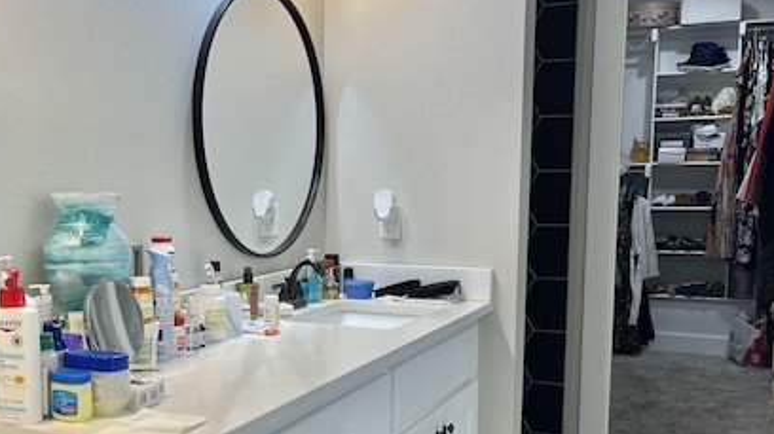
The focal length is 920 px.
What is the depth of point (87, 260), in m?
1.797
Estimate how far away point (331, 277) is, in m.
2.822
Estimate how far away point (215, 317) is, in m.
2.146
